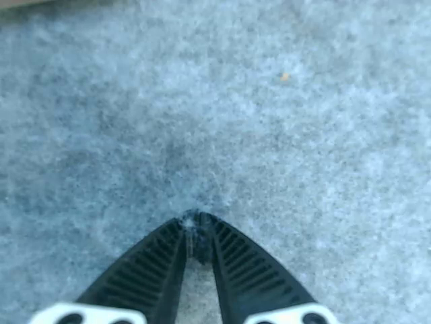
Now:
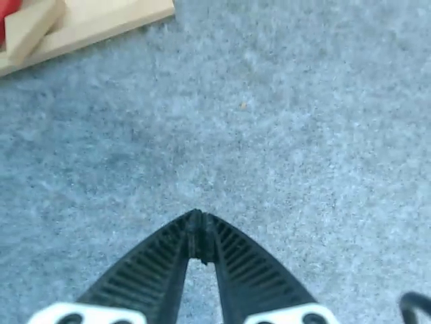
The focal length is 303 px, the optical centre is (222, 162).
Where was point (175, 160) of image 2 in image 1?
[168, 164]
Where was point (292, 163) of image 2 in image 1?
[365, 176]
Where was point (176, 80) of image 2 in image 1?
[173, 33]
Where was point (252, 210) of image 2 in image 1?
[291, 250]
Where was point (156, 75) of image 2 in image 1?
[141, 23]
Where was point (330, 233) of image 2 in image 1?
[419, 291]
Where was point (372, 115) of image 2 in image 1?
out of view
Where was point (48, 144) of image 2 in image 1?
out of view
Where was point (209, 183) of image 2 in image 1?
[224, 203]
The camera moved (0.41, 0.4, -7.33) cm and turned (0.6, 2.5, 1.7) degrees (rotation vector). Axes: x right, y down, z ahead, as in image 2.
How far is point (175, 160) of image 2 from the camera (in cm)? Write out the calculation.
Same point in image 1: (168, 164)
Lens distortion: small
With the camera's turn undone = (168, 164) rotated by (-0.6, -2.5, -1.7) degrees = (154, 169)
Shift in x = 154 − 175 = -21 px
Pixels from centre = 154 − 222 = -68 px
Depth = (focal length × move right − pixels from centre × move ahead) ÷ shift = (303 × 0.41 − (-68) × (-7.33)) ÷ (-21) = (124.23 − 498.44) ÷ (-21) = -374.21 ÷ (-21) = 17.8 cm
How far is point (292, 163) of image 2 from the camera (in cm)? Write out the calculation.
Same point in image 1: (365, 176)
Lens distortion: small
With the camera's turn undone = (365, 176) rotated by (-0.6, -2.5, -1.7) degrees = (350, 175)
Shift in x = 350 − 292 = 58 px
Pixels from centre = 350 − 222 = 128 px
Depth = (focal length × move right − pixels from centre × move ahead) ÷ shift = (303 × 0.41 − 128 × (-7.33)) ÷ 58 = (124.23 − (-938.24)) ÷ 58 = 1062.47 ÷ 58 = 18.3 cm
